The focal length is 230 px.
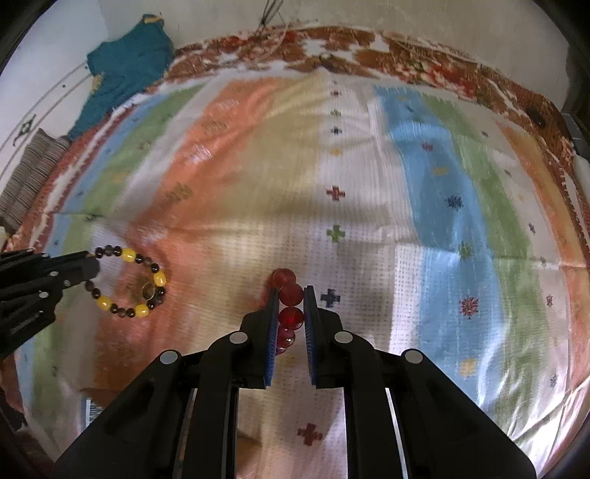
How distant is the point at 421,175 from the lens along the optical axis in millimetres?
240

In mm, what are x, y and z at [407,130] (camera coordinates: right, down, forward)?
(172, -169, 286)

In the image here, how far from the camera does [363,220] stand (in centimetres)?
20.5

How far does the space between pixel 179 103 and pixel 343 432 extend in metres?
0.585

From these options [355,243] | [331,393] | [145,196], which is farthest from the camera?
[145,196]

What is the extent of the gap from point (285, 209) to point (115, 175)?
311 millimetres

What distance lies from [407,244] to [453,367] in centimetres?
12.4

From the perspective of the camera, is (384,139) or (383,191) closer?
(383,191)

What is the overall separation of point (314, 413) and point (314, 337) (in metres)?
0.108

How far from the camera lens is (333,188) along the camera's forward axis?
0.234 meters

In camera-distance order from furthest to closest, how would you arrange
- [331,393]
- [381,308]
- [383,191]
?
[383,191], [381,308], [331,393]

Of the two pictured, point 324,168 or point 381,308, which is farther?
point 324,168

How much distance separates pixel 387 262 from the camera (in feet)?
0.598

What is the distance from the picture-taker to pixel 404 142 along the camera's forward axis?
0.275 m

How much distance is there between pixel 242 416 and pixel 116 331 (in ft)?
0.498

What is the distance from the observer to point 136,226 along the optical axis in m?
0.214

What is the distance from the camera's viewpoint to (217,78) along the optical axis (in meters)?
0.421

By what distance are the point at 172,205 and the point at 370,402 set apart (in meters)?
0.272

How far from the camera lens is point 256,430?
0.132m

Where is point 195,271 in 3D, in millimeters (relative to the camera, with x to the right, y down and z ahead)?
(-95, 29, 202)

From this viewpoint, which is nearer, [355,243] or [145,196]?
[355,243]

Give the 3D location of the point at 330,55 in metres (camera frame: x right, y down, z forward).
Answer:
(0.095, -0.496, 0.449)

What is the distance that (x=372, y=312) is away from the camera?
170 mm
